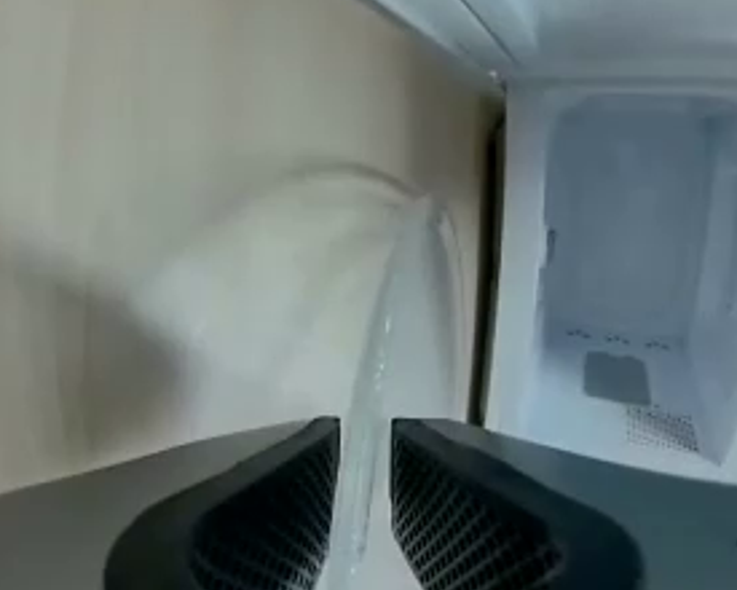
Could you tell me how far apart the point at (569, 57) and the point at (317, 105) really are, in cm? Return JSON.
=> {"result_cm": 16.7}
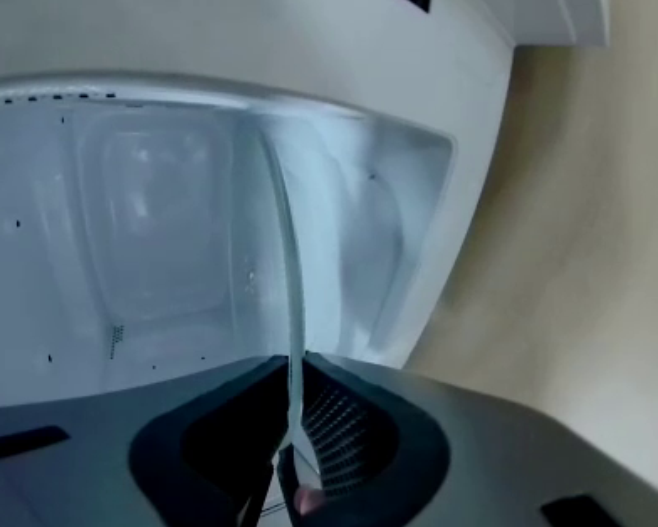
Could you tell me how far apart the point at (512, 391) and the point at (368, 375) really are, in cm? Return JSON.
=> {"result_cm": 7.5}
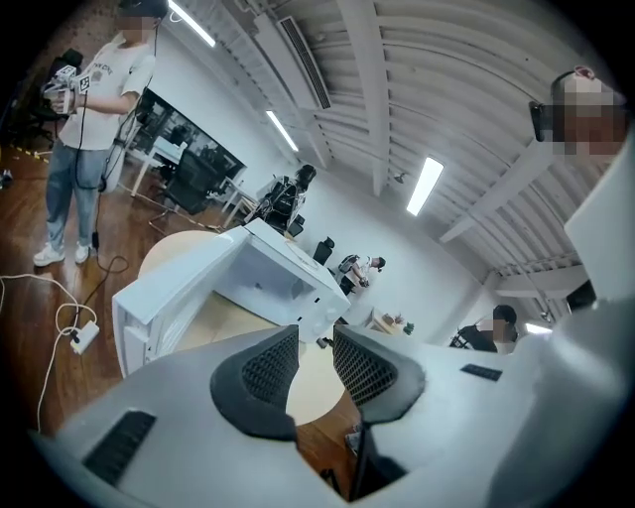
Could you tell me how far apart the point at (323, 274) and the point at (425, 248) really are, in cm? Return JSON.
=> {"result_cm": 292.7}
